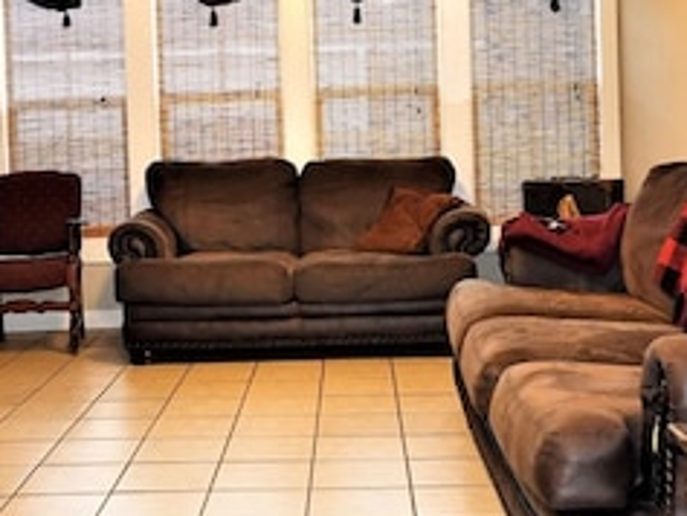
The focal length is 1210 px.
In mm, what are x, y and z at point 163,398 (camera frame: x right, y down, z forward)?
(-789, 608, 5322)

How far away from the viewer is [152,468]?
14.1 ft

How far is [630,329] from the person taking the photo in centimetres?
409

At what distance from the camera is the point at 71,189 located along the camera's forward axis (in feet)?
21.8

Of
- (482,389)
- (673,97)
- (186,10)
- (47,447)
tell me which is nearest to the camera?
(482,389)

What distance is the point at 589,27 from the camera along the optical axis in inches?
270

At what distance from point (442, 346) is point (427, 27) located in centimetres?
191

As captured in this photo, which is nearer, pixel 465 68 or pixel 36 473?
pixel 36 473

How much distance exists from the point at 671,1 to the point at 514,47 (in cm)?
135

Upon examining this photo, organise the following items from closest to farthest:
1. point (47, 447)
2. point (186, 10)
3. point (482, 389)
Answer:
point (482, 389) → point (47, 447) → point (186, 10)

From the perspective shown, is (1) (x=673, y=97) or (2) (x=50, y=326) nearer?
(1) (x=673, y=97)

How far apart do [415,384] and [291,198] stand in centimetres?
162

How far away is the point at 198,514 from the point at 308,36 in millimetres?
3728

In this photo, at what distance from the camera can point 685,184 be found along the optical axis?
4696 millimetres

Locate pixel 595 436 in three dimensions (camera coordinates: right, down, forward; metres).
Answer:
(0.56, 0.39, 2.78)

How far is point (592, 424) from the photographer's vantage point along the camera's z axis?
9.21 feet

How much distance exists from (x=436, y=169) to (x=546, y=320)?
2.55 metres

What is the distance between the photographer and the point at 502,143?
22.8 feet

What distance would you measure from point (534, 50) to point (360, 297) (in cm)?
194

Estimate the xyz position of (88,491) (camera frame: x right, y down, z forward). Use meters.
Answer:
(-0.85, 0.77, 4.06)

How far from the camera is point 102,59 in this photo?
6892mm

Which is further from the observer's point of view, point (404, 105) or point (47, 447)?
point (404, 105)

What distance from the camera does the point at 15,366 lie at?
606 cm
